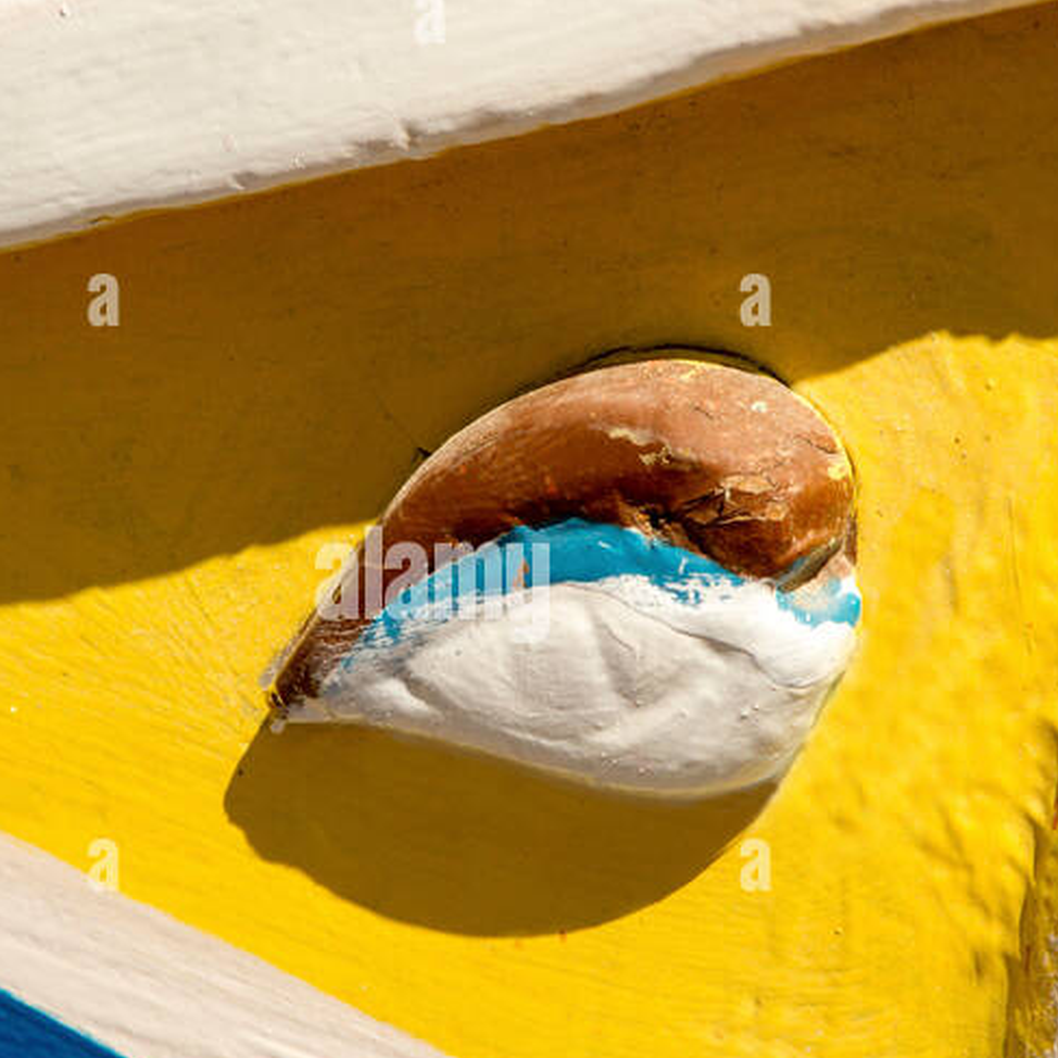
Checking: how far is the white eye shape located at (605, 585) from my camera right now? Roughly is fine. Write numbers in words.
thirty-one inches
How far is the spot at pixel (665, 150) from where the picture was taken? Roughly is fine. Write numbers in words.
thirty-one inches
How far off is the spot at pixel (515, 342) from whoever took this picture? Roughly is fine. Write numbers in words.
thirty-two inches
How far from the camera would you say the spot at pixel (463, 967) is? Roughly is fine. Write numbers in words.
thirty-four inches
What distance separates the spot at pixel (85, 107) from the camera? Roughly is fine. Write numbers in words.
thirty inches
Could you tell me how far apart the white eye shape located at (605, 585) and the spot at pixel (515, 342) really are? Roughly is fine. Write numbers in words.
two inches
